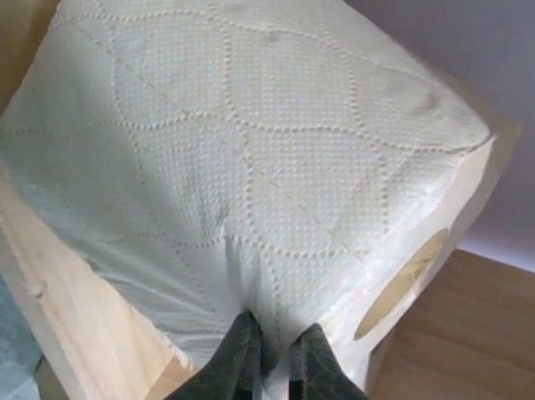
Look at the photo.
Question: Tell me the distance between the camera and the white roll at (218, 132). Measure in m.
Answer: 0.140 m

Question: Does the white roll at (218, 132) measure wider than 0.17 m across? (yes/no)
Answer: No

